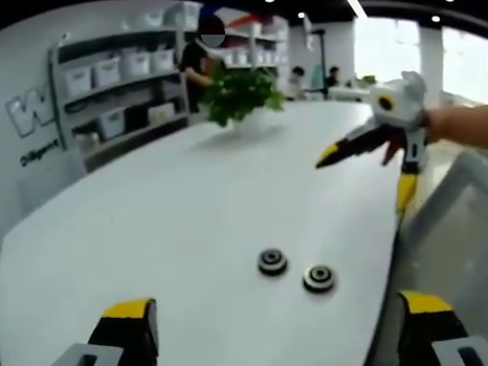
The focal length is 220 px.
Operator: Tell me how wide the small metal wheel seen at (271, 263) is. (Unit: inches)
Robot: 1.6 in.
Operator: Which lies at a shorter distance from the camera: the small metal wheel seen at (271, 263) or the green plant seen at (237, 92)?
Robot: The small metal wheel.
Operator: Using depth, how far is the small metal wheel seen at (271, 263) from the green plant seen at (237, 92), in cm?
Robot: 68.6 cm.
